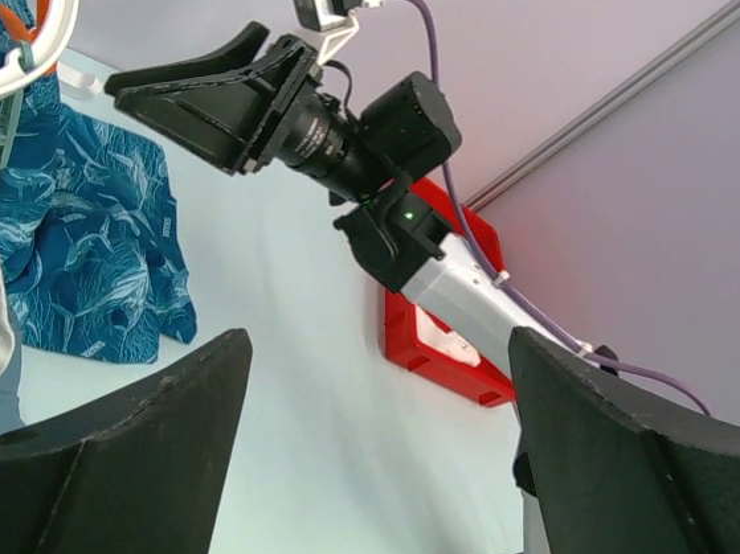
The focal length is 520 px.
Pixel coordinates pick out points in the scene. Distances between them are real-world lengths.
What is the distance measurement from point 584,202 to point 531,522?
0.707 metres

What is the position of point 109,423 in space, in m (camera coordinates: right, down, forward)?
(-0.042, 0.023, 0.083)

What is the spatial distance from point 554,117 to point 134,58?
0.766 metres

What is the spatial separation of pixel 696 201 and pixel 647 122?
0.624 feet

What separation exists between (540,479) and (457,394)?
0.817m

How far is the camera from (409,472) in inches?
29.34

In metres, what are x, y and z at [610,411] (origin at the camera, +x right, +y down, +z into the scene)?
(0.040, 0.022, 0.086)

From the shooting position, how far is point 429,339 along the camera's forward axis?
0.916 metres

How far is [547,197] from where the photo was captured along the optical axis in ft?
3.676

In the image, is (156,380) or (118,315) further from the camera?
(118,315)

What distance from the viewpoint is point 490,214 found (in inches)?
48.39

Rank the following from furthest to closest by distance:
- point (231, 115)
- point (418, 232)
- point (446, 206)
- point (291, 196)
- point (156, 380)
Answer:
point (446, 206), point (291, 196), point (418, 232), point (231, 115), point (156, 380)

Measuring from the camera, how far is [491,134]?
1.052 metres

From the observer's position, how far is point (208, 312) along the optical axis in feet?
2.133

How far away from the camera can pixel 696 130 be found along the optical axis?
0.913 meters

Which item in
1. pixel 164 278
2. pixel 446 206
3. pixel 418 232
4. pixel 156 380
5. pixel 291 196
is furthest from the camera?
pixel 446 206

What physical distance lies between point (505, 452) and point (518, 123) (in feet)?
2.075

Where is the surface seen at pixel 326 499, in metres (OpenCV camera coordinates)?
(-0.055, 0.267, 0.628)

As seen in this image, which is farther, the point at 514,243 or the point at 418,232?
the point at 514,243

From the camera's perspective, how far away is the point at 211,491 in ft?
0.392

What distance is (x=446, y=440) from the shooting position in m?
0.834

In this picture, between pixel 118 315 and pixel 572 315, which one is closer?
pixel 118 315

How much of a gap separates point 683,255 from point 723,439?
95.6cm
